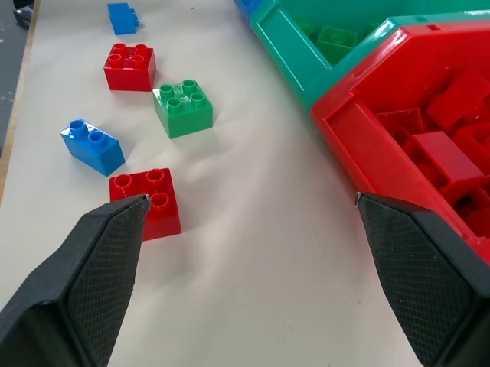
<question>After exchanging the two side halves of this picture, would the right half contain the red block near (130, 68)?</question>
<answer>Yes</answer>
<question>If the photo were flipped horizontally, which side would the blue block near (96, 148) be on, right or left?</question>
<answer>Right</answer>
